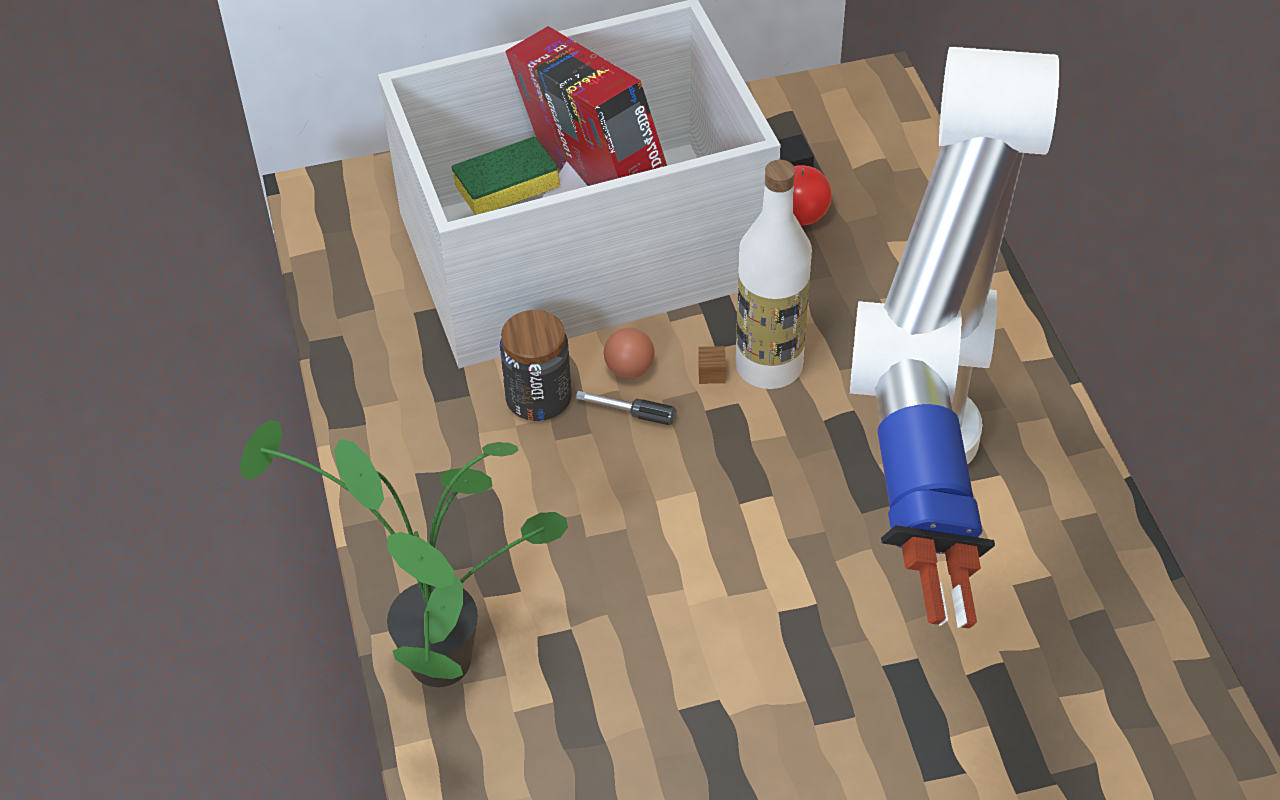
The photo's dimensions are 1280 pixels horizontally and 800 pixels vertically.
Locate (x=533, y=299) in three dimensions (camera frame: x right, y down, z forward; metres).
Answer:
(-0.117, -0.111, 2.119)

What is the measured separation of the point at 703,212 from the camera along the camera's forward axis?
2106 millimetres

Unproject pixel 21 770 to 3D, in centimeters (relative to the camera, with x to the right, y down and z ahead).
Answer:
(-82.8, 49.6, 257.3)

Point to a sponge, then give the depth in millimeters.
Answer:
(506, 176), 2157 millimeters

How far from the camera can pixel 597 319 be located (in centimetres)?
218.1

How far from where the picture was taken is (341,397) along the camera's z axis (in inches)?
84.29

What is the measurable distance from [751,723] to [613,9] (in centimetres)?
115.1

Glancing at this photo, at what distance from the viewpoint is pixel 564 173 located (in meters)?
2.193

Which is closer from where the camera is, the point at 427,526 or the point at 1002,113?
the point at 1002,113

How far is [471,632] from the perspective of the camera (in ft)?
6.079

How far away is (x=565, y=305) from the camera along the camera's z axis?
2.145 meters

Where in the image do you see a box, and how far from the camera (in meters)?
(585,108), 2.053 meters

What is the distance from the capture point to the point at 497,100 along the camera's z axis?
2.221 meters

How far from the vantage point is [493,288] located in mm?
2084

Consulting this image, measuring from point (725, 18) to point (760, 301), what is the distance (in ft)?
2.620

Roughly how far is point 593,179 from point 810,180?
269 millimetres

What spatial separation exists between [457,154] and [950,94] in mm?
869

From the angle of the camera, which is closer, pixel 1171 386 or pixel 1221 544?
pixel 1221 544

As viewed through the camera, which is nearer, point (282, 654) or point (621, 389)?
point (621, 389)
